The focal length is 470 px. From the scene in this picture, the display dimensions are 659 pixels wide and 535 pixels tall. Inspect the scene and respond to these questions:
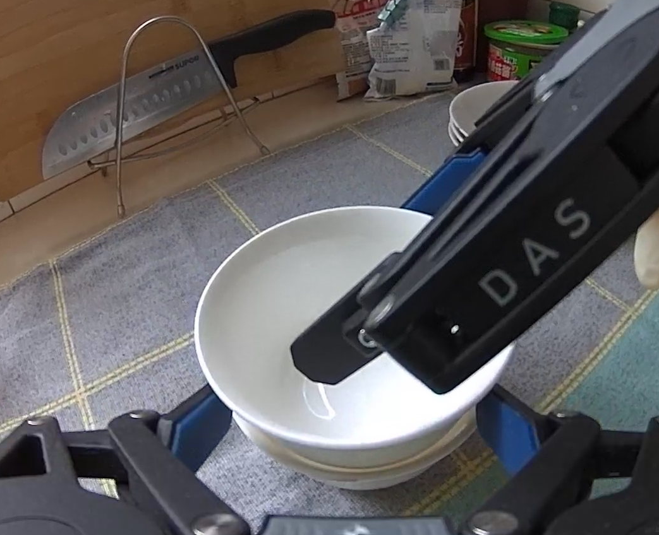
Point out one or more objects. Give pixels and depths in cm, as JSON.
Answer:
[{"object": "shallow white ceramic bowl", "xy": [298, 294], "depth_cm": 19.2}]

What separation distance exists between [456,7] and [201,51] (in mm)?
291

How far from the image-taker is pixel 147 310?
29.4 cm

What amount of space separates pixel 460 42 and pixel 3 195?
0.510m

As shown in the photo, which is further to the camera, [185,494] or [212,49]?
[212,49]

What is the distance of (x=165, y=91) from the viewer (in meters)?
0.368

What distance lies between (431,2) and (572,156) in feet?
1.608

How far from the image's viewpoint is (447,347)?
7.5 cm

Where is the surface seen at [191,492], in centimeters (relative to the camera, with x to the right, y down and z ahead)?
(-2.3, 3.7, 7.0)

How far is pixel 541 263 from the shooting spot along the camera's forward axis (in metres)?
0.067

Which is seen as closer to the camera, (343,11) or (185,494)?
(185,494)

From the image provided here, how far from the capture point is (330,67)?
1.476ft

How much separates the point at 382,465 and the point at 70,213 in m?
0.394

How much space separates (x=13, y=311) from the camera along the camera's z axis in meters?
0.299

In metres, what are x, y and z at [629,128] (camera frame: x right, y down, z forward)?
(0.045, -0.022, 0.059)

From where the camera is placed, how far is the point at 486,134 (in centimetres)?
17.3

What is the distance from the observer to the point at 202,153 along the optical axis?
0.449 m

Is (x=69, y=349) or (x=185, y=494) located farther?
(x=69, y=349)
